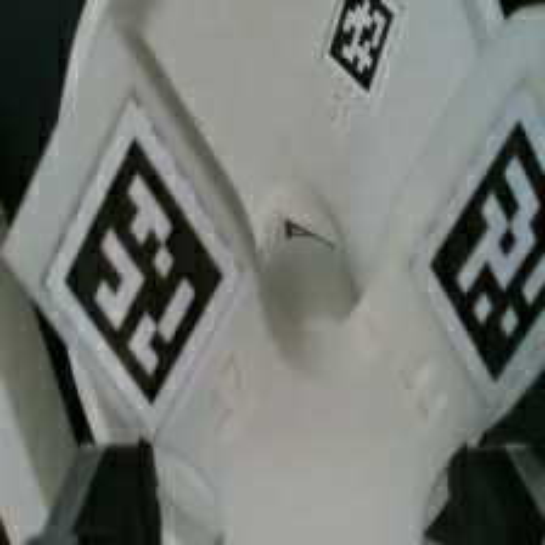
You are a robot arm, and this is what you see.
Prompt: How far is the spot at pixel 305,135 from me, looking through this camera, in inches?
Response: 6.7 inches

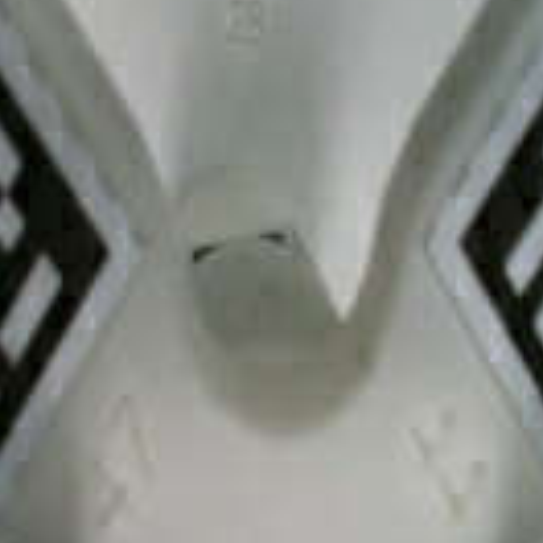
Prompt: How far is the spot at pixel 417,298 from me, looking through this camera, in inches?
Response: 2.6 inches

